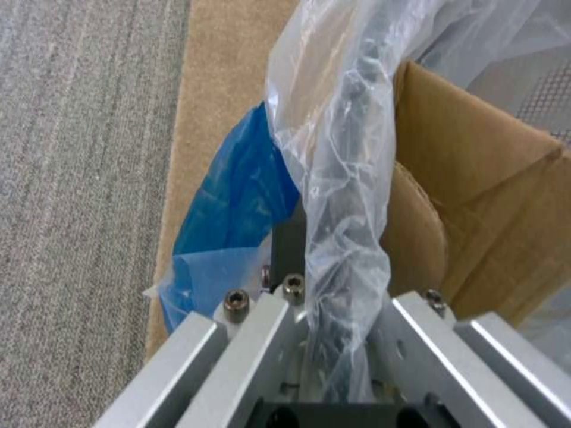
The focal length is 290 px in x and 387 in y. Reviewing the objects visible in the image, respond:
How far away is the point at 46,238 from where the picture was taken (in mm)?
383

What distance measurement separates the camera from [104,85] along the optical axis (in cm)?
46.4

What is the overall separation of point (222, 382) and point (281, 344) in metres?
0.022

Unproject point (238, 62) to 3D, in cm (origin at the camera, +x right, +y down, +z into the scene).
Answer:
(-8.2, -20.5, 51.3)

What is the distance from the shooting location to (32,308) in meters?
0.355

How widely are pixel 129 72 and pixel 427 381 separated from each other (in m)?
0.543

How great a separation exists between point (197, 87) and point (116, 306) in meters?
0.283

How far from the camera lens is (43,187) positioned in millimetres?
401

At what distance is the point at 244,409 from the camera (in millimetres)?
63

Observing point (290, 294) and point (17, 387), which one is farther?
point (17, 387)

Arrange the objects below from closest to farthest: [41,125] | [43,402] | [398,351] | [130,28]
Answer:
[398,351]
[43,402]
[41,125]
[130,28]

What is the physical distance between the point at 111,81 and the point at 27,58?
13.1 cm

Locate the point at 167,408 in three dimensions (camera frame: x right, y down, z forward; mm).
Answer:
(-26, 32, 63)

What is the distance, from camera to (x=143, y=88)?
0.473m

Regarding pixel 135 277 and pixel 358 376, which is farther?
pixel 135 277

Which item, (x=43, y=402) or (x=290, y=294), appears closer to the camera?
(x=290, y=294)

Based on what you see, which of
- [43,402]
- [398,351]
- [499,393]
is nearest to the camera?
[499,393]

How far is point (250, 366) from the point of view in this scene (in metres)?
0.069

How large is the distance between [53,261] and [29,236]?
43 mm

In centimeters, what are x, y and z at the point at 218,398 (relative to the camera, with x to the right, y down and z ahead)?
(-1.4, 2.9, 6.1)

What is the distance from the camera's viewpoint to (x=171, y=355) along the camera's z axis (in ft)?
0.238

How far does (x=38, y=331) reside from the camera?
34.9 cm

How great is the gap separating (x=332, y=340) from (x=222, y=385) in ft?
0.124
